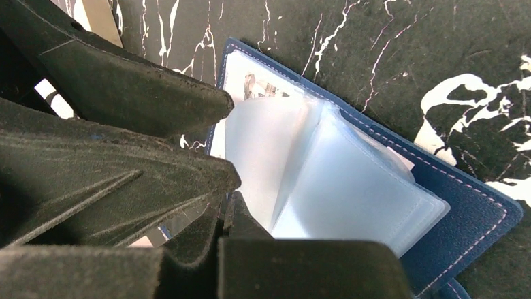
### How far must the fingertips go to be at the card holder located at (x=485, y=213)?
It measures 0.105 metres.

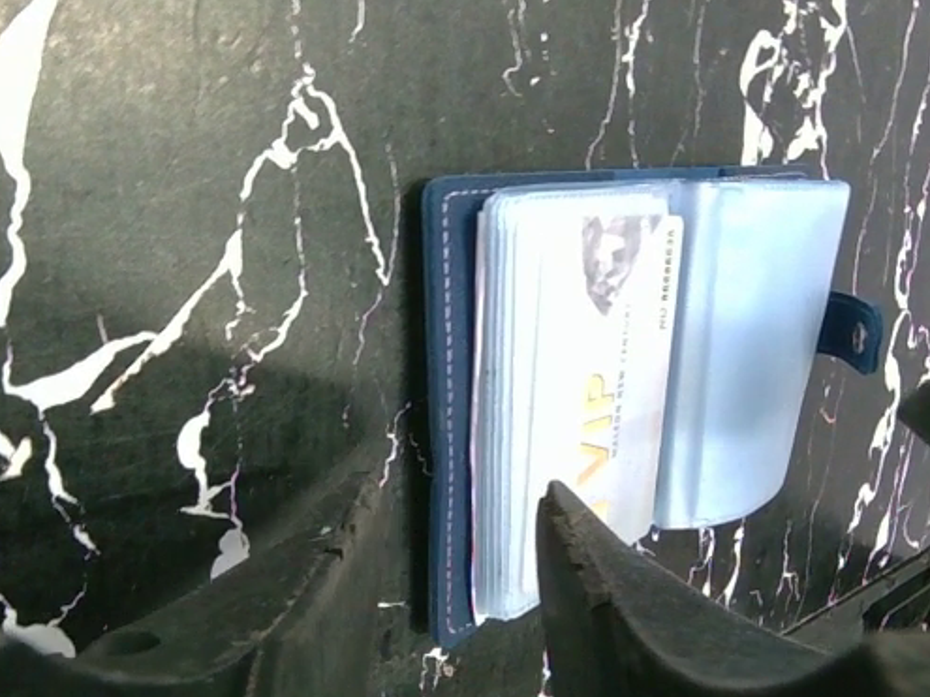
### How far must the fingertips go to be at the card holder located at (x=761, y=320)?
It measures 0.115 metres.

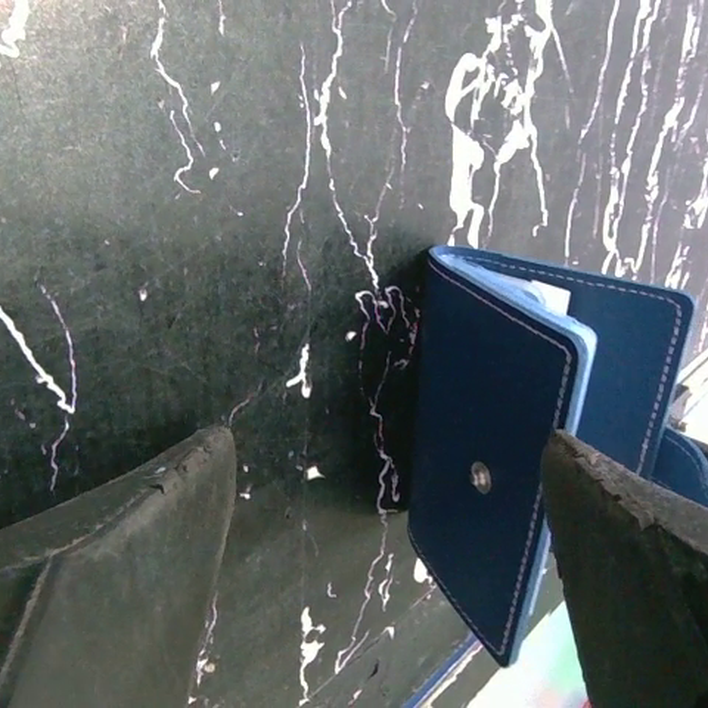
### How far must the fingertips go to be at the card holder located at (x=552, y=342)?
It measures 0.045 metres.

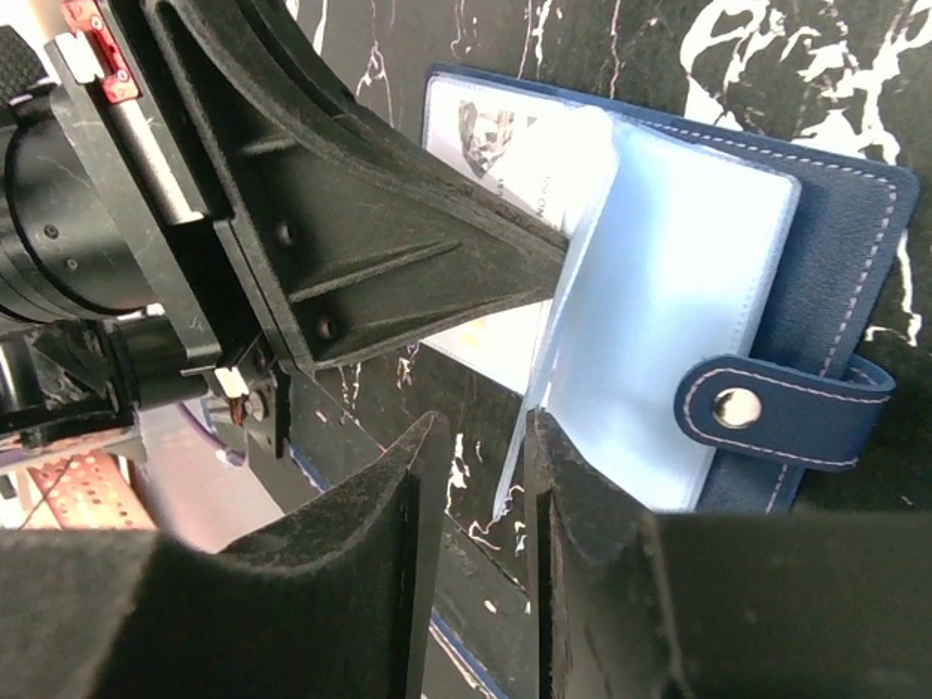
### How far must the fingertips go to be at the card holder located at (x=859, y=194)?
It measures 0.096 metres.

